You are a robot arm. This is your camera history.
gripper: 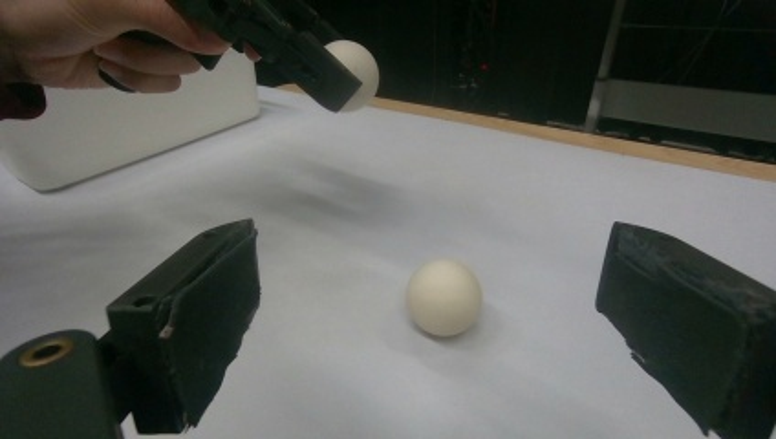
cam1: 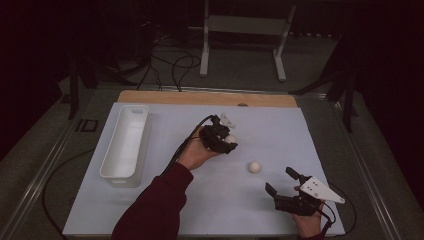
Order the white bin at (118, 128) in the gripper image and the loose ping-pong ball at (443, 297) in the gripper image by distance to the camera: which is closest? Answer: The loose ping-pong ball.
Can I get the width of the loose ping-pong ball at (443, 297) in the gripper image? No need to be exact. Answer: 4cm.
